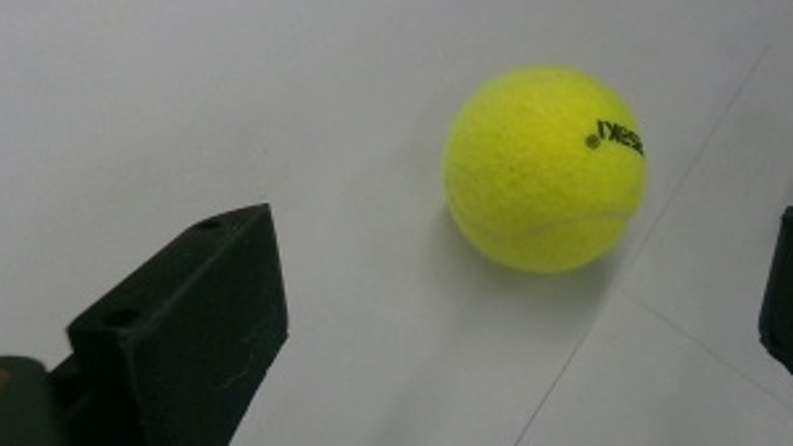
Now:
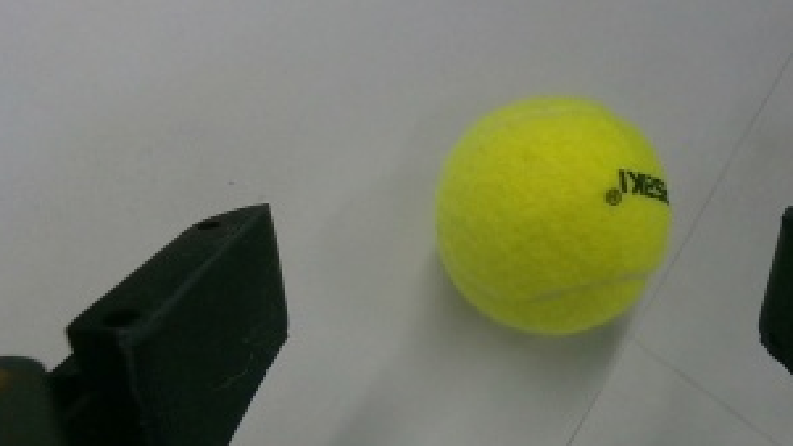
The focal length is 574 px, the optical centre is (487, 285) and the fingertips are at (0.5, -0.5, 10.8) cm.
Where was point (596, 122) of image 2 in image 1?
[579, 82]
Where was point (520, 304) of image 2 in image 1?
[516, 238]
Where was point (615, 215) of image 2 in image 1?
[594, 157]
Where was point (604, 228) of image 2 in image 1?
[585, 167]
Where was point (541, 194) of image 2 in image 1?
[532, 139]
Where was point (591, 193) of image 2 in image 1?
[574, 138]
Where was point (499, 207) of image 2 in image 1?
[497, 151]
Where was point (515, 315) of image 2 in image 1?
[511, 249]
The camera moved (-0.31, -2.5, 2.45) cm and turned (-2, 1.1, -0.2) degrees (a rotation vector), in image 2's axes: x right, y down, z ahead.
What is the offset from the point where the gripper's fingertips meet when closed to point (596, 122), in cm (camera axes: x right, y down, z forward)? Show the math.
Match in image 1: (579, 82)
Lens distortion: small
With the camera's turn undone = (579, 82) rotated by (2, -1.1, 0.2) degrees = (570, 60)
Disparity in y = 60 - 122 = -62 px
Pixels from centre = 60 - 285 = -225 px
Depth = (focal length * move down - pixels from centre * move ahead) / disparity = (574 * (-2.5) - (-225) * 2.45) / (-62) = (-1435 - (-551.25)) / (-62) = -883.75 / (-62) = 14.3 cm
Right of the camera = (x - centre x) * depth / focal length = (596 - 487) * 14.3 / 574 = 2.7 cm
Down from the camera = (y - centre y) * depth / focal length = (122 - 285) * 14.3 / 574 = -4.1 cm
From the fingertips = (right, down, depth) - fingertips = (2.7, -4.1, 14.3) - (0.5, -0.5, 10.8) = (2.2, -3.6, 3.5) cm
Is that point where the fingertips would close? no
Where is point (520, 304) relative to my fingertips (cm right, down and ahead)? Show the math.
Match in image 1: (516, 238)
Lens distortion: small
With the camera's turn undone = (516, 238) rotated by (2, -1.1, 0.2) degrees = (505, 218)
Disparity in y = 218 - 304 = -86 px
Pixels from centre = 218 - 285 = -67 px
Depth = (focal length * move down - pixels from centre * move ahead) / disparity = (574 * (-2.5) - (-67) * 2.45) / (-86) = (-1435 - (-164.15)) / (-86) = -1270.85 / (-86) = 14.8 cm
Right of the camera = (x - centre x) * depth / focal length = (520 - 487) * 14.8 / 574 = 0.9 cm
Down from the camera = (y - centre y) * depth / focal length = (304 - 285) * 14.8 / 574 = 0.5 cm
From the fingertips = (right, down, depth) - fingertips = (0.9, 0.5, 14.8) - (0.5, -0.5, 10.8) = (0.4, 1.0, 4.0) cm
Is that point where the fingertips would close? no
